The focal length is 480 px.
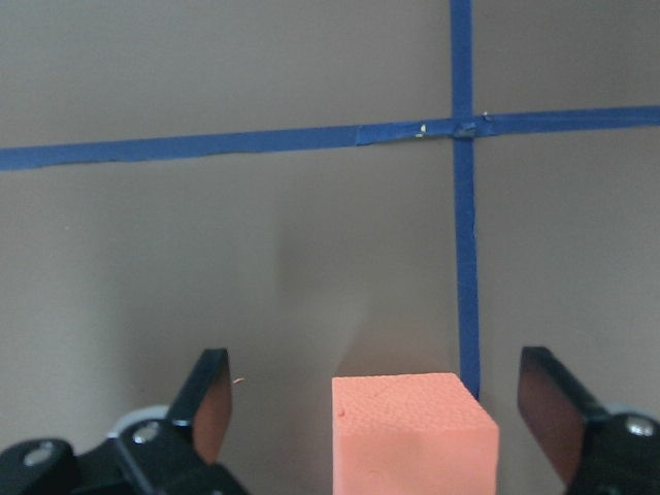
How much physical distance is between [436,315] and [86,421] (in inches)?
6.69

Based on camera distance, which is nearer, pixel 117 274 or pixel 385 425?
pixel 385 425

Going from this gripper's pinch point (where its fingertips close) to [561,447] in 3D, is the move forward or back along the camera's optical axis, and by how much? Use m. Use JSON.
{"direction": "back", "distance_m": 0.043}

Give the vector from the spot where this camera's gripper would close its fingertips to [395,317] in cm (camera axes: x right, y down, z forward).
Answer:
(1.5, -0.5, 6.7)

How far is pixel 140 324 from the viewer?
22.0 centimetres

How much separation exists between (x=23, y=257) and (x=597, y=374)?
27.4 cm

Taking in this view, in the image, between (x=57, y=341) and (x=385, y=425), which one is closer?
(x=385, y=425)

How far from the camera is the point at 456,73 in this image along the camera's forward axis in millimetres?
219

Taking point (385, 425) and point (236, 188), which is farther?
point (236, 188)

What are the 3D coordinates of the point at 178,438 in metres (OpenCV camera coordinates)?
(-0.033, 0.040, 0.100)

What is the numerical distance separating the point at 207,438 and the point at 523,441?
17.3 centimetres

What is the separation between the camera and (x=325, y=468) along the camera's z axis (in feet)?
0.754

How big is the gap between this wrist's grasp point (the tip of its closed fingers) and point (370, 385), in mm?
61

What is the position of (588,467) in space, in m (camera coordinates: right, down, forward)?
(0.043, 0.039, 0.083)

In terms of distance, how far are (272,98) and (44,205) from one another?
4.41 inches

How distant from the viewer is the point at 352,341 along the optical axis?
0.742 ft

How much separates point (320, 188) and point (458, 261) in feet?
0.239

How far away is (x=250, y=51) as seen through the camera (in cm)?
21.4

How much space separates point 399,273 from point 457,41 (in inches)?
4.28

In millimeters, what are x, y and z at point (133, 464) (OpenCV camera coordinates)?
(-38, 41, 90)

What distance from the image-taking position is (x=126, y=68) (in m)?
0.211

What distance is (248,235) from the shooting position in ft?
0.721

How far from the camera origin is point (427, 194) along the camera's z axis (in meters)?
0.223

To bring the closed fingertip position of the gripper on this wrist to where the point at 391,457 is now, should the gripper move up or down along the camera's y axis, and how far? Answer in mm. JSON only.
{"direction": "down", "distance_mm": 37}

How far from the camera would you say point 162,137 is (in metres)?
0.214
